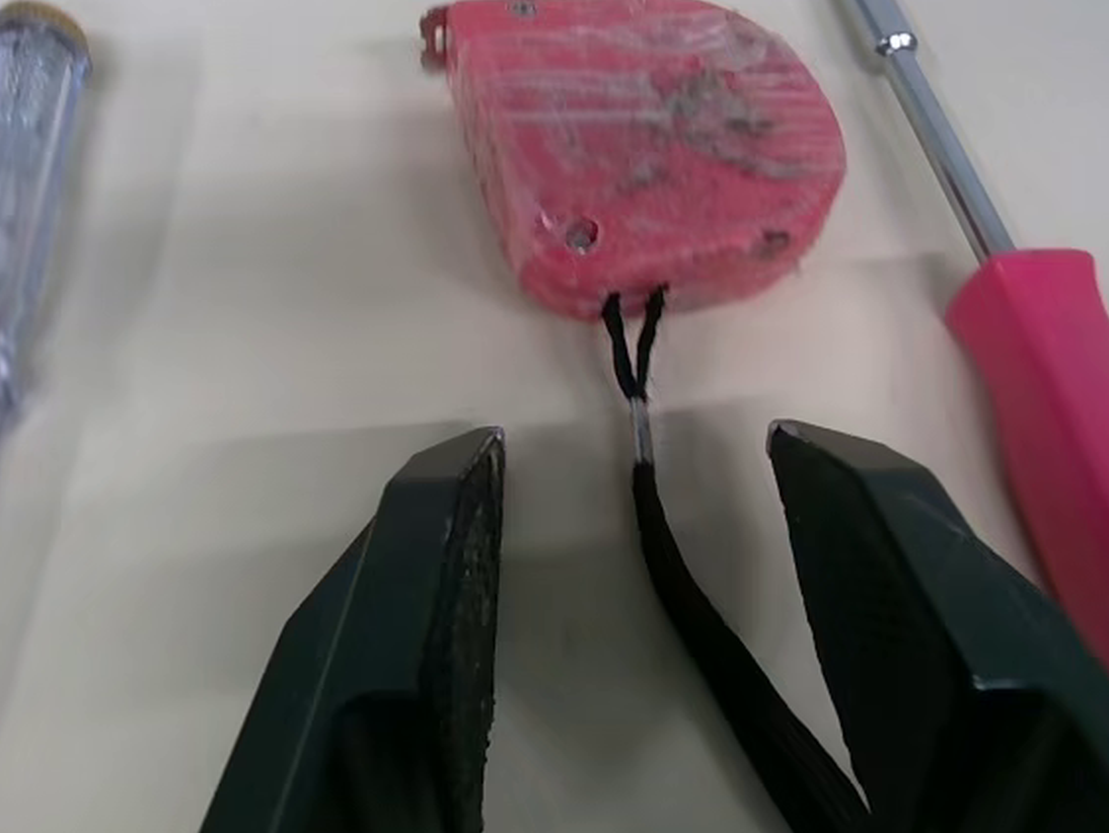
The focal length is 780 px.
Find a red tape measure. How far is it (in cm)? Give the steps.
Position in the image: (646, 147)
Endpoints: (474, 165), (839, 129)
Size in the image = sqrt((839 - 474)**2 + (165 - 129)**2) = 367 px
Actual size ~ 5.8 cm
Depth = focal length * actual size / size in the image = 780 * 5.8 / 367 = 12.3 cm
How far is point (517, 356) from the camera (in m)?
0.12
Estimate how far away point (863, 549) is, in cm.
7.4
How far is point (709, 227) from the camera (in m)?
0.11
